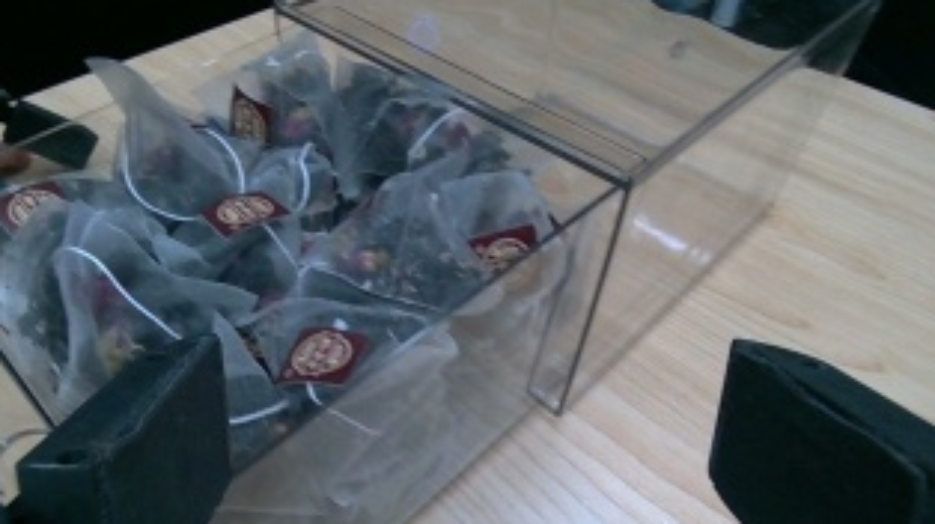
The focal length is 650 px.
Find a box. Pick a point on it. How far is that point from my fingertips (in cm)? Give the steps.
Where the fingertips would meet: pixel (466, 388), depth ≈ 11.2 cm
Box: pixel (638, 102), depth ≈ 36.3 cm
Forward = object depth - fingertip depth = 36.3 - 11.2 = 25.1 cm
Right of the fingertips ≈ 11.7 cm
Down from the fingertips ≈ -14.6 cm
Distance = sqrt(forward^2 + right^2 + down^2) = sqrt(25.1^2 + 11.7^2 + (-14.6)^2) = 31.3 cm
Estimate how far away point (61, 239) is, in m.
0.17
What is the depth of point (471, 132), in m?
0.20
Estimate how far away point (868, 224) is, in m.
0.33
